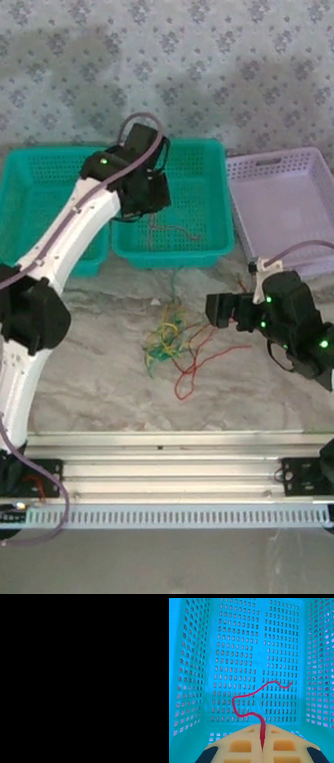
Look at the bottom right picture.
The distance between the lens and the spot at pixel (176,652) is 15.8 centimeters.
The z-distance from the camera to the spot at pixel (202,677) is 24.1 centimeters.
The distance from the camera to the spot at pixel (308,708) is 27.0 centimeters.
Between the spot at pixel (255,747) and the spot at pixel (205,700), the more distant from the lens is the spot at pixel (205,700).
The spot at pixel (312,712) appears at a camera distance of 25.9 centimeters.
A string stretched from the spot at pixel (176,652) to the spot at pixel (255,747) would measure 14.0 centimeters.
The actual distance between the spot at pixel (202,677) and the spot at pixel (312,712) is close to 21.1 centimeters.
